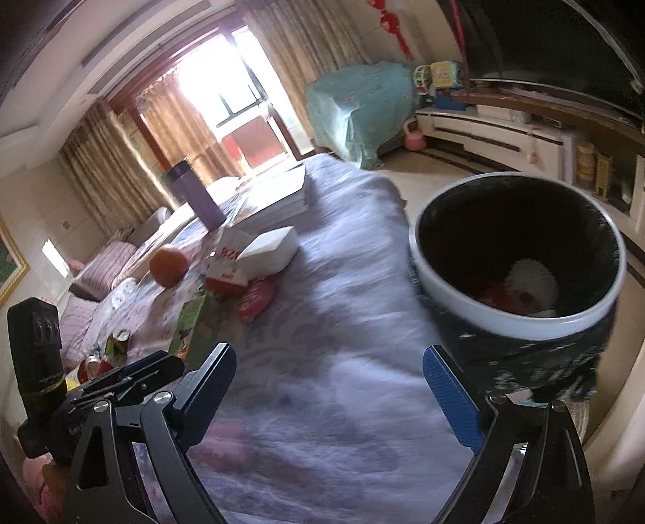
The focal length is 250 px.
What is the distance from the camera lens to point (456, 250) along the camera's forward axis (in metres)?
0.247

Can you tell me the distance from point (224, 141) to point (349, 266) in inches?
155.72

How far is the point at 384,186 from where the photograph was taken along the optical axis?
33.5cm

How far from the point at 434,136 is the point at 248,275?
1709 mm

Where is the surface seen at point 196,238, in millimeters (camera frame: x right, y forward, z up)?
(-354, 600, 102)

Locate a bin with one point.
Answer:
(520,315)

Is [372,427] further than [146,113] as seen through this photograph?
No

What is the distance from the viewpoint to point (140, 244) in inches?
82.82

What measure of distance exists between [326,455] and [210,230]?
0.578 m

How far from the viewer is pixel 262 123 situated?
3201mm

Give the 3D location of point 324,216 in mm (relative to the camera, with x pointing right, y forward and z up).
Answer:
(-4, 341, 83)

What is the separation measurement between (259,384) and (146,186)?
9.488 feet

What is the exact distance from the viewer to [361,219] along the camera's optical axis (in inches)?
11.17

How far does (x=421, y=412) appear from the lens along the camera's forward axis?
121 millimetres

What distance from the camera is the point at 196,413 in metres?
0.068

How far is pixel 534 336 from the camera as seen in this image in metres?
0.102

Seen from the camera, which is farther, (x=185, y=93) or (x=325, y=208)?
(x=185, y=93)

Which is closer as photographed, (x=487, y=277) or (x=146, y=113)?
(x=487, y=277)
